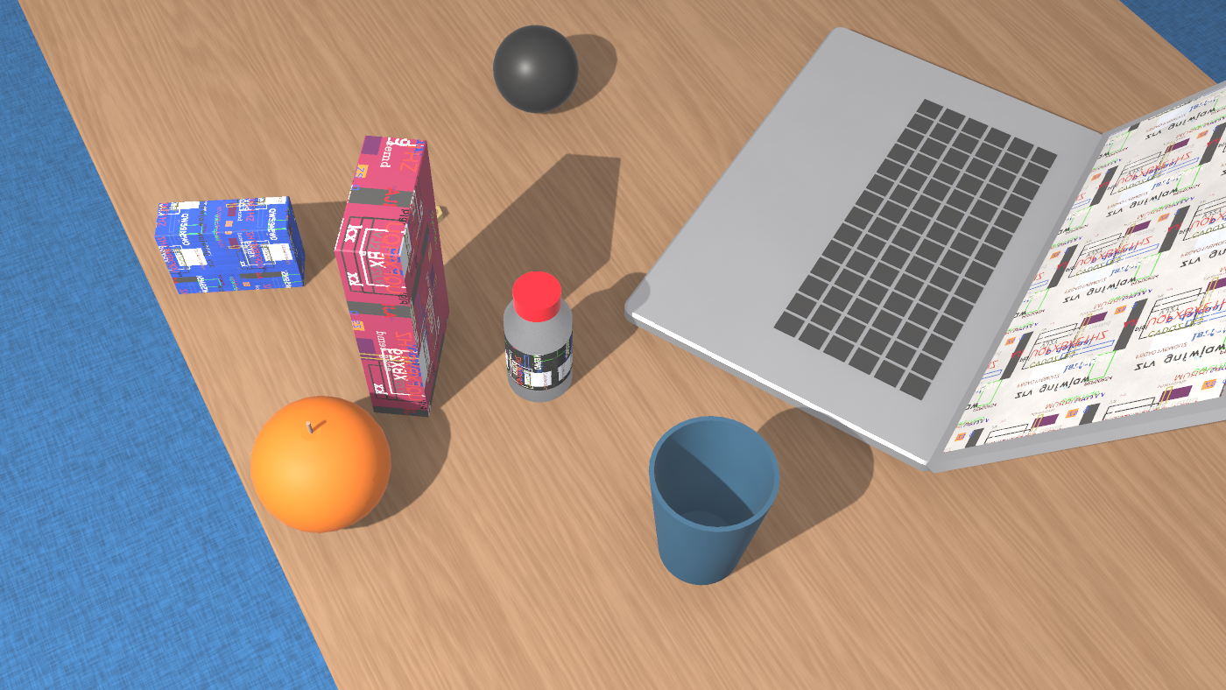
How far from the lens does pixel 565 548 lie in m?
0.779

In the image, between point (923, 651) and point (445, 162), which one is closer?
point (923, 651)

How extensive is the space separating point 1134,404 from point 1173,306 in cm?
7.9

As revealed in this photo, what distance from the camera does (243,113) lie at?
3.219 ft

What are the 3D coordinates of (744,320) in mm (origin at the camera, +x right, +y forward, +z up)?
(91, 868, 17)

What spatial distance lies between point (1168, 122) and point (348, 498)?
638 mm

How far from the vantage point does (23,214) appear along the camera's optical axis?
206.3 cm

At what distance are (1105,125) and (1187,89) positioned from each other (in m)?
0.088

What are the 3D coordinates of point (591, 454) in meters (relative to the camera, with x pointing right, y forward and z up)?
(-0.014, 0.818, -0.071)

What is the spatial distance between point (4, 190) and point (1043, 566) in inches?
73.92

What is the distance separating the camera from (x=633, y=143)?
97.5 cm

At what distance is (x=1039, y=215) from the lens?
0.929m

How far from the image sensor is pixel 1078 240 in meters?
0.878

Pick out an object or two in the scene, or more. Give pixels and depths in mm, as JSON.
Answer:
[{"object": "box", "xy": [395, 274], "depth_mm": 702}, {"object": "ball", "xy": [536, 68], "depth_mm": 938}]

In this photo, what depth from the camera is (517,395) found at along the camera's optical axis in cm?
84.2

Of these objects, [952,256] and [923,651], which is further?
[952,256]

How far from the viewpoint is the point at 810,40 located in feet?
3.435

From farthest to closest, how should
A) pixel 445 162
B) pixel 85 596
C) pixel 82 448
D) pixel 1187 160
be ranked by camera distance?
pixel 82 448 > pixel 85 596 > pixel 445 162 > pixel 1187 160
